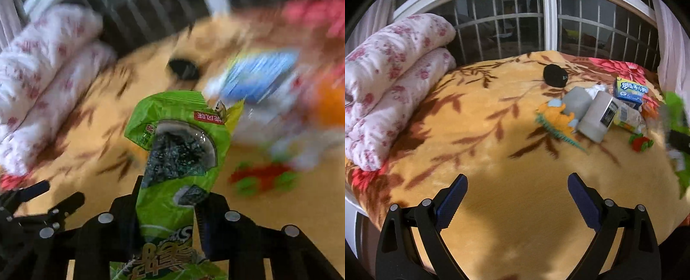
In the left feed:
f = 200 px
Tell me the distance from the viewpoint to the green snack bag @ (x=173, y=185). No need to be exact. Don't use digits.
Nine centimetres.
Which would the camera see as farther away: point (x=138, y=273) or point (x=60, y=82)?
Point (x=60, y=82).
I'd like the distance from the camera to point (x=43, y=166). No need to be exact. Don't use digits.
Thirty-nine centimetres.
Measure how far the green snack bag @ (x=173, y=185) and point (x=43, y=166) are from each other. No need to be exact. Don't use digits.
Forty-three centimetres.
